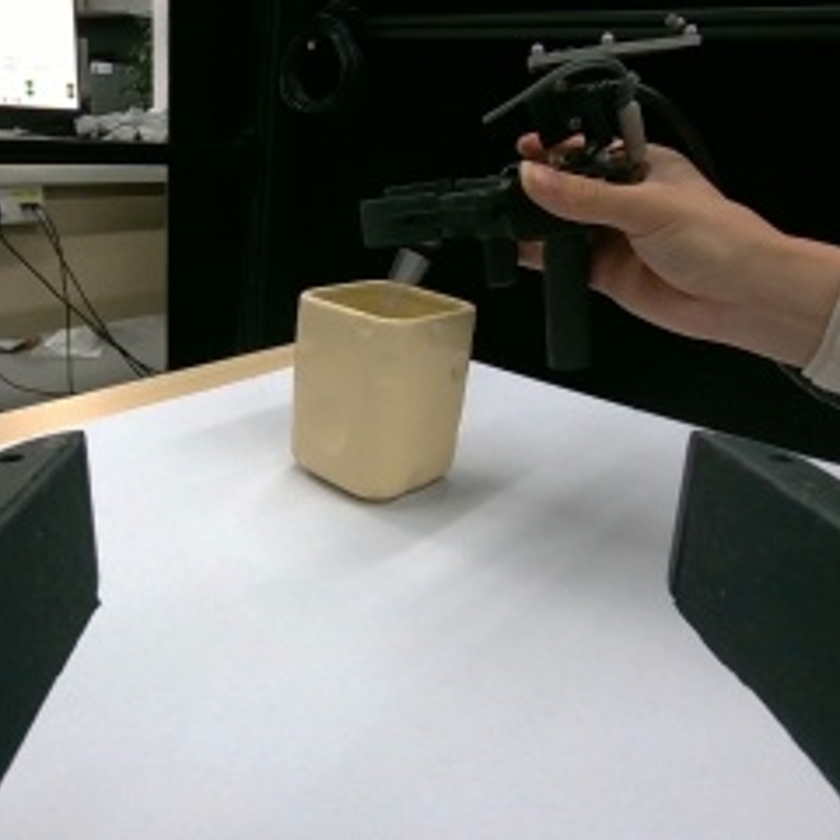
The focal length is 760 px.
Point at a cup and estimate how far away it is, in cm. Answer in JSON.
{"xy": [383, 330], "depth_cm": 39.6}
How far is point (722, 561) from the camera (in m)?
0.093
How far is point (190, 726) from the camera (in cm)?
27.0
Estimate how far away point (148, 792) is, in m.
0.241
